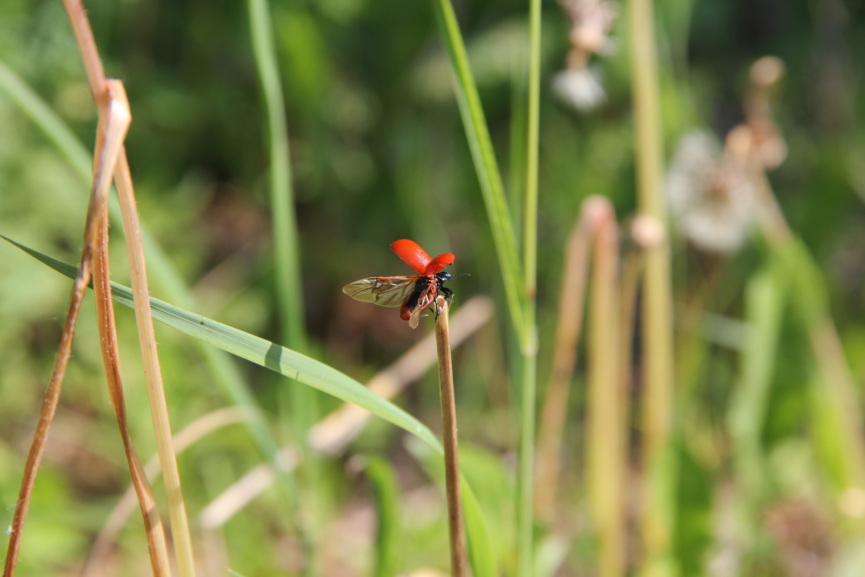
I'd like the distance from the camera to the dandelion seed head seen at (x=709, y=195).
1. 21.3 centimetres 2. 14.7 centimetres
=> 1.
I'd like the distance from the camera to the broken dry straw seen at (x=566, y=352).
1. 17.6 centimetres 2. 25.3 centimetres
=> 1.
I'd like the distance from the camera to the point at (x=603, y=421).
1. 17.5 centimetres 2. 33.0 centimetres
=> 1.
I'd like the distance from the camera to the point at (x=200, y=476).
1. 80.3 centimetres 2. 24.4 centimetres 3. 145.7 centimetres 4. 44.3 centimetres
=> 2.
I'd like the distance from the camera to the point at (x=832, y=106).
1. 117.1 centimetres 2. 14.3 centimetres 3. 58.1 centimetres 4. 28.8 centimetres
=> 4.
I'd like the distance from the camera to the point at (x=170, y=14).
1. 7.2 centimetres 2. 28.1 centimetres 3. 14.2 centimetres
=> 2.
